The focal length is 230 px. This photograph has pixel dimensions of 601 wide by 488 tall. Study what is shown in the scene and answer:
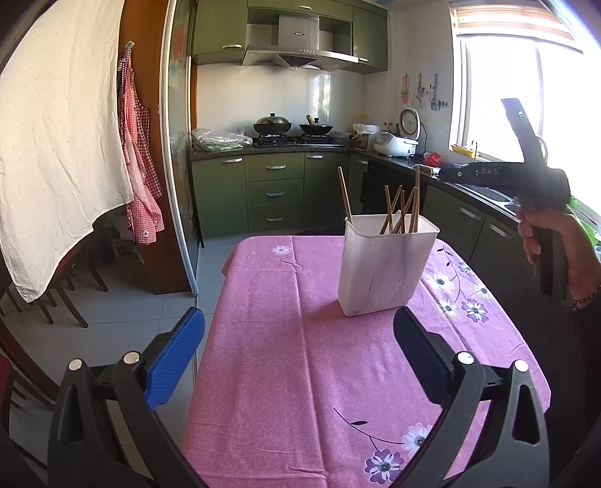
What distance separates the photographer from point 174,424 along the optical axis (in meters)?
0.65

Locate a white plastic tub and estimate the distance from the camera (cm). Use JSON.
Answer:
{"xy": [387, 263], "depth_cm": 31.4}

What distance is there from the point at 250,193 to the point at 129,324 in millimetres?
1296

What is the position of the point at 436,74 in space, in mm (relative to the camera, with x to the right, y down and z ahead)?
(1108, -1378, 1216)

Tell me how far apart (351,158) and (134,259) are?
6.733 feet

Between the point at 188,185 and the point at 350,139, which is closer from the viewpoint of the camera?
the point at 188,185

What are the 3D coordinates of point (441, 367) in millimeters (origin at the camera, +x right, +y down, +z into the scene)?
(52, 44, 64)

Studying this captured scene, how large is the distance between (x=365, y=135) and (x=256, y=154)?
0.87m

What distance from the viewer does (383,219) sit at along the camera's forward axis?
13.52 inches

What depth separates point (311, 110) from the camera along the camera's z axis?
2.01 m

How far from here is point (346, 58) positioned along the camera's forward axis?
55.99 inches

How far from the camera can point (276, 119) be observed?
65.57 inches

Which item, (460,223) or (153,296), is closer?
(460,223)

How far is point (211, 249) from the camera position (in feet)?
6.05

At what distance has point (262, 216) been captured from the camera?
1.89m

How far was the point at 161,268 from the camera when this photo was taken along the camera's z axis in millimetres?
1234

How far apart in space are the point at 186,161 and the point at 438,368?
5.678 feet

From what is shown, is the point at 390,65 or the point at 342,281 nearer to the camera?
the point at 342,281
